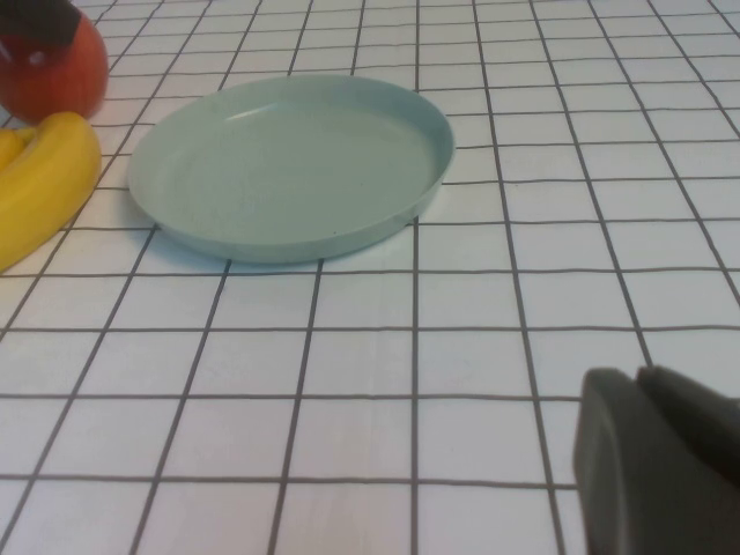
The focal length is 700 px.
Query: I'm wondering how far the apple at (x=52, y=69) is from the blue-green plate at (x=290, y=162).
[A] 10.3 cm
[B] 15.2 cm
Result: B
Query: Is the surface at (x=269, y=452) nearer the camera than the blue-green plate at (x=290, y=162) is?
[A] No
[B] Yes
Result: B
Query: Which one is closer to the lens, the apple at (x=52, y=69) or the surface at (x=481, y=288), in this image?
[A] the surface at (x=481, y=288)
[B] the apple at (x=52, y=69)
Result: A
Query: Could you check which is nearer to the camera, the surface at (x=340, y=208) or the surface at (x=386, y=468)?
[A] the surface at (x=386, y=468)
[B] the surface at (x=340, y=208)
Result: A
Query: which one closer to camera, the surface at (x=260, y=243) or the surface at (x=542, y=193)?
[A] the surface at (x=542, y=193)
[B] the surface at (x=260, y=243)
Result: B
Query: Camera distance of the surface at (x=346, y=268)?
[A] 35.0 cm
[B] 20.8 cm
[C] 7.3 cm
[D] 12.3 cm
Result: A
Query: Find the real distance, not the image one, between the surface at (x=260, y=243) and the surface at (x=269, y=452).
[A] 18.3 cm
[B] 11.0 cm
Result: B
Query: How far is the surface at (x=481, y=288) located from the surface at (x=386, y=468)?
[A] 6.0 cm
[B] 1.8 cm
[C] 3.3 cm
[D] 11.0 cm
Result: D
